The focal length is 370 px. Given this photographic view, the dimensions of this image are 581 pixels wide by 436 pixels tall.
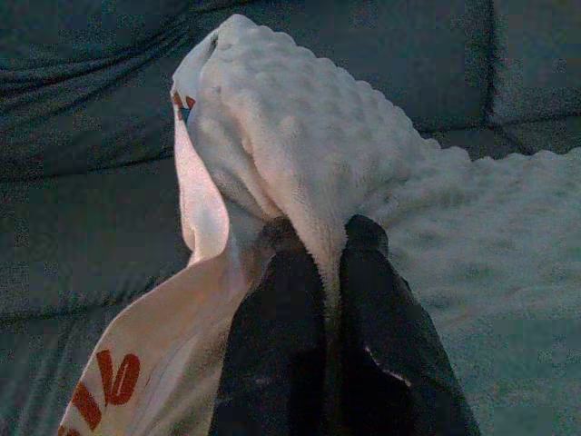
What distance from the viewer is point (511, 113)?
0.694 meters

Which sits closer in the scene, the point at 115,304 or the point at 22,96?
the point at 115,304

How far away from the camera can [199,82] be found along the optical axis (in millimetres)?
137

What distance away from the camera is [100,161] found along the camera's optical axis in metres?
0.633

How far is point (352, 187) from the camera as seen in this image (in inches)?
4.12

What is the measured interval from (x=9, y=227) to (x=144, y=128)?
0.248 meters

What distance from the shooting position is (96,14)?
0.538 meters

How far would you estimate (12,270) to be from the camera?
0.462m

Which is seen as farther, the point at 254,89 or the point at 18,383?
the point at 18,383

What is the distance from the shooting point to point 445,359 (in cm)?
6.1

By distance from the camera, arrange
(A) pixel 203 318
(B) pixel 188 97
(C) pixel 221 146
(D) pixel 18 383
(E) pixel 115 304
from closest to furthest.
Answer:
1. (A) pixel 203 318
2. (C) pixel 221 146
3. (B) pixel 188 97
4. (D) pixel 18 383
5. (E) pixel 115 304

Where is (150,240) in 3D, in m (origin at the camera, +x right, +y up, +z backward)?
(-0.192, -0.028, -0.494)

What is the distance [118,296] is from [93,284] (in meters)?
0.042

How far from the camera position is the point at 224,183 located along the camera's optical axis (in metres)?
0.107

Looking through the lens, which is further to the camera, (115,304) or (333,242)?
(115,304)

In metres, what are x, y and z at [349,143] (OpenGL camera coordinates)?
(0.018, 0.024, -0.119)

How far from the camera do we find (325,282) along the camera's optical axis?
74 mm

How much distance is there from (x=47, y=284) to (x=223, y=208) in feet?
1.479

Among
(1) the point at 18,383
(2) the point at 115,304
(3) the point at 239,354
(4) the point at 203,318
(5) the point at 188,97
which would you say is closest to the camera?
(3) the point at 239,354

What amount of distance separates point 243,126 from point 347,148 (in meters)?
0.033

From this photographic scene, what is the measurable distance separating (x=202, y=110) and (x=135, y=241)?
41.5 centimetres

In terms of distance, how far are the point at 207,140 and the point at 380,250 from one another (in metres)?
0.067

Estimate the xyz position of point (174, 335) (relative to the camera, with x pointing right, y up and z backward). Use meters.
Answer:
(-0.028, -0.028, -0.088)
